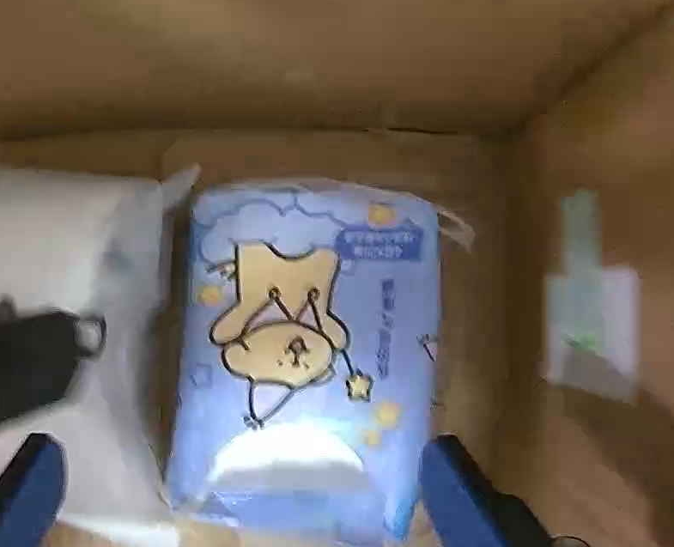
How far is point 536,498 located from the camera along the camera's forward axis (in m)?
0.135

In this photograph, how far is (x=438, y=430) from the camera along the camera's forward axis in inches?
6.55

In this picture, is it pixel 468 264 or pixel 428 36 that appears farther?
pixel 468 264

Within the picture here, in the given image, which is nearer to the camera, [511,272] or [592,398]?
[592,398]

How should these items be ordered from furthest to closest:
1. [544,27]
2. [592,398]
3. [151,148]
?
[151,148] > [592,398] > [544,27]

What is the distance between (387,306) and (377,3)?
0.240ft

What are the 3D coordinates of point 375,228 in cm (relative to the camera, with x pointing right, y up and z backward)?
(1.0, 1.1, -13.4)

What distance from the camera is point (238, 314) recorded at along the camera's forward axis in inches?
5.20

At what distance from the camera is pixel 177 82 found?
4.91 inches

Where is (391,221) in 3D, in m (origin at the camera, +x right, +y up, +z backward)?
(0.014, 0.013, -0.135)

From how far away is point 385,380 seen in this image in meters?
0.135

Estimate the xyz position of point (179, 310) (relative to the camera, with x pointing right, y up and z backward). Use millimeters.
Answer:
(-44, -10, -144)

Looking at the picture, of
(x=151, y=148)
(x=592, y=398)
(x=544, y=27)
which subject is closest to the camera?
(x=544, y=27)

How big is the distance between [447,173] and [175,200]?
8.6 cm

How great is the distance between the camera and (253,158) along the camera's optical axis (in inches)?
6.49

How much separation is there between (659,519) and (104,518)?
136 mm

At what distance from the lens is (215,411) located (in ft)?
0.436

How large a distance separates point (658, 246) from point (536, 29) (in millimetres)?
49

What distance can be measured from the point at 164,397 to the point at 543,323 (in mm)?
111

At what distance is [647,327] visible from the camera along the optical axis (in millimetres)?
96

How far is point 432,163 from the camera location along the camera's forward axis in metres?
0.168

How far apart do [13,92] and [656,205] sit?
15.7 cm

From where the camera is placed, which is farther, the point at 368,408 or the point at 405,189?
the point at 405,189
